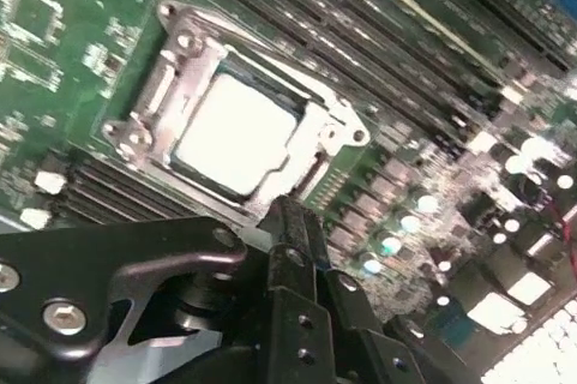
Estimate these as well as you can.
If the camera image were flipped horizontally, on which side of the cpu at (236, 132) would the metal socket bracket at (146, 91) appear, right or left? right
Which side edge of the frame is the metal socket bracket at (146, 91) closest to: right or left? left
